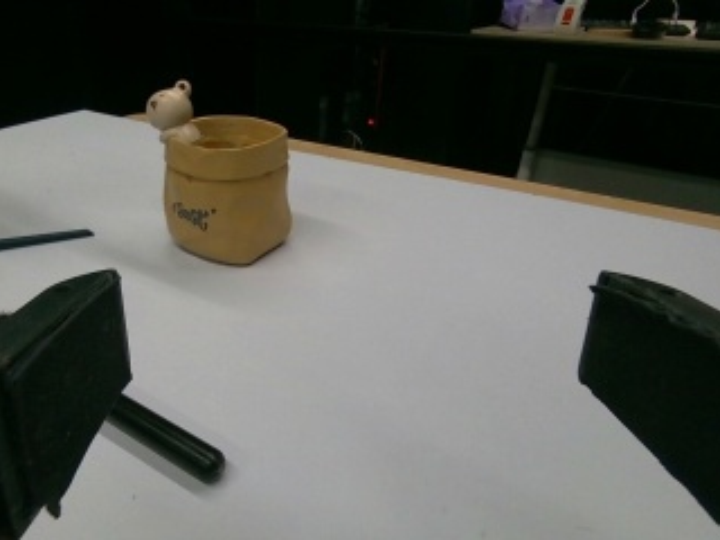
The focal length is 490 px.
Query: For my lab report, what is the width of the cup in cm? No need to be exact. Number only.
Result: 8
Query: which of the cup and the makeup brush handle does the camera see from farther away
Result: cup
